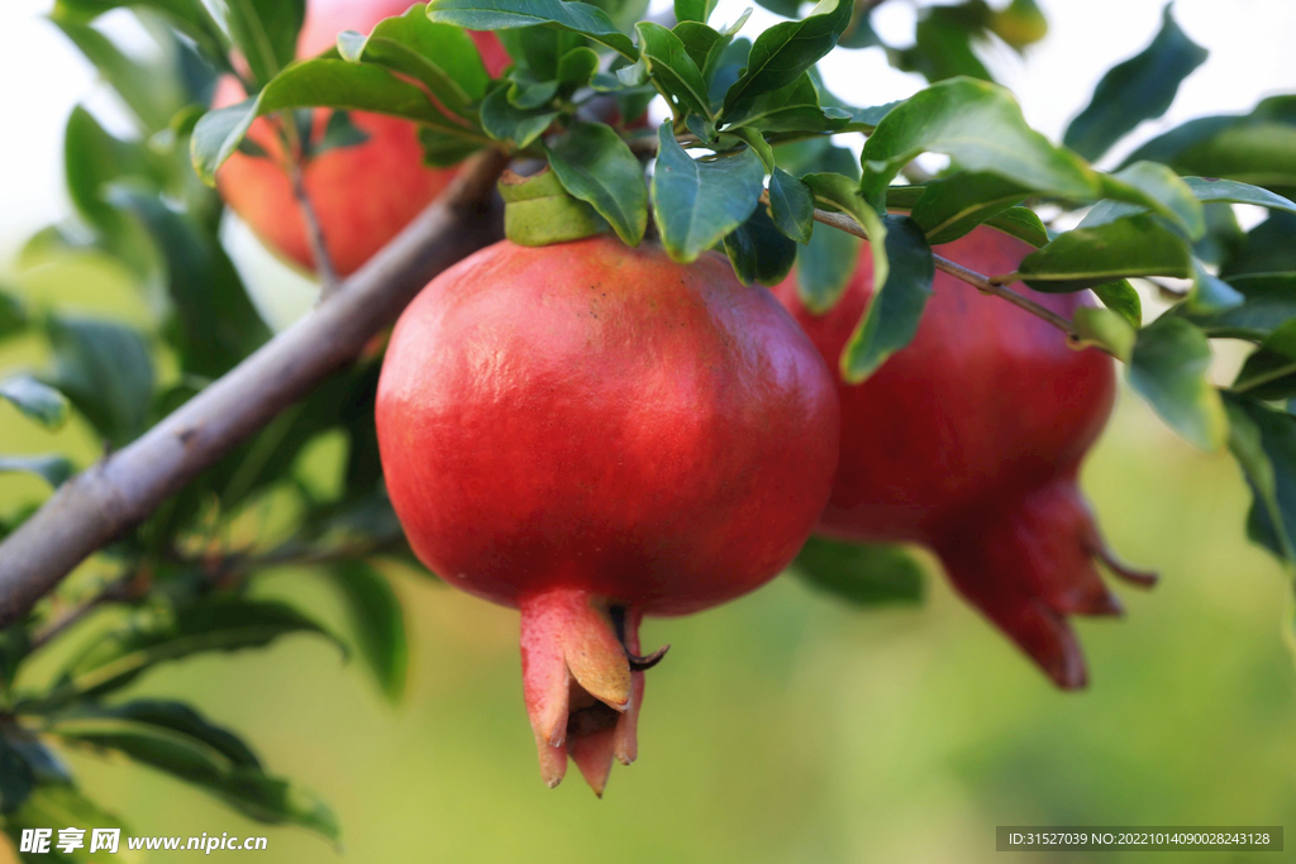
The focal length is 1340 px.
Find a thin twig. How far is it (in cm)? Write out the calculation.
Position in the image: (956, 272)
Opposite edges: (766, 192), (1109, 353)
Size in the image = sqrt((1109 - 766)**2 + (353 - 192)**2) = 379 px
Actual size ~ 6.5 cm
Depth = focal length * actual size / size in the image = 1340 * 6.5 / 379 = 23.0 cm
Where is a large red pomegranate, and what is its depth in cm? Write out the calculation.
Position in the image: (601, 459)
Opposite edges: (598, 789), (605, 237)
Size in the image = sqrt((605 - 598)**2 + (789 - 237)**2) = 552 px
Actual size ~ 9.5 cm
Depth = focal length * actual size / size in the image = 1340 * 9.5 / 552 = 23.1 cm
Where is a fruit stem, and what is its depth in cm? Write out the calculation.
Position in the image: (308, 208)
Opposite edges: (282, 119), (329, 294)
Size in the image = sqrt((329 - 282)**2 + (294 - 119)**2) = 181 px
Actual size ~ 4.1 cm
Depth = focal length * actual size / size in the image = 1340 * 4.1 / 181 = 30.4 cm
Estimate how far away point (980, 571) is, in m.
0.305
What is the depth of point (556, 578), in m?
0.236
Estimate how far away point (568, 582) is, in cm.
23.7
